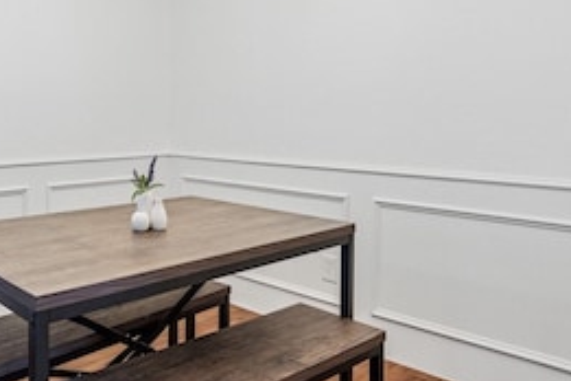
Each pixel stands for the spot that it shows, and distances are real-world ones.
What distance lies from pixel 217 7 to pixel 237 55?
1.18 ft

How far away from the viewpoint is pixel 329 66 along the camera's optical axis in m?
3.21

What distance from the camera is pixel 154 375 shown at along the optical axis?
1696mm

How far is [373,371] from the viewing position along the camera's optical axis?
2.15 metres

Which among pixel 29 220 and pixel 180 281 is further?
pixel 29 220

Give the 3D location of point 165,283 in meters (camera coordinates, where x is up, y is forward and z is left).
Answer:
(-0.25, 1.57, 0.33)

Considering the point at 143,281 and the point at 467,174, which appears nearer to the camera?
the point at 143,281

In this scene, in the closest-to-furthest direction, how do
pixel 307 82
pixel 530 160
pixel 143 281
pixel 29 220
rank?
pixel 143 281 → pixel 29 220 → pixel 530 160 → pixel 307 82

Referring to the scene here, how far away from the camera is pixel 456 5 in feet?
9.22

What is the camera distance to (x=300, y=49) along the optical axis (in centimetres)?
330

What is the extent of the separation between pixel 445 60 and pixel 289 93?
848mm

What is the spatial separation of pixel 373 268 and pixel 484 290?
49 centimetres

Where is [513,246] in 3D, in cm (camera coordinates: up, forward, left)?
(-20, 280, -88)

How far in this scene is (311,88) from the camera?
3285 mm

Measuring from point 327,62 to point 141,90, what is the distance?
50.2 inches

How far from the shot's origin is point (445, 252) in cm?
296

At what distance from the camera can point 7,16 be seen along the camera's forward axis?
114 inches

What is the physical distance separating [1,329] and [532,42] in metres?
2.34

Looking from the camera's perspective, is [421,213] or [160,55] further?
[160,55]

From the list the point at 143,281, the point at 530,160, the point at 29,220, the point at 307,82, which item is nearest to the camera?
the point at 143,281

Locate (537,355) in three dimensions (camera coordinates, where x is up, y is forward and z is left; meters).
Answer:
(-0.63, 2.80, -0.94)

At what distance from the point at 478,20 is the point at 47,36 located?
222 cm

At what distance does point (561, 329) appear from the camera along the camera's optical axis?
274 centimetres
